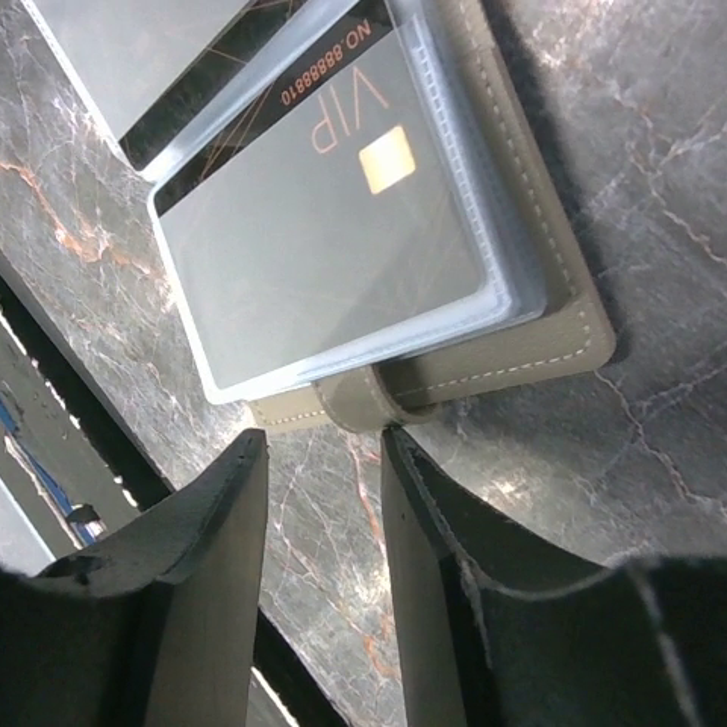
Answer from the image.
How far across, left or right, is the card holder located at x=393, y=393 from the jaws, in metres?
right by 0.016 m

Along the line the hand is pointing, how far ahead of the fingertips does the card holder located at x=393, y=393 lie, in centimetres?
0.9 cm

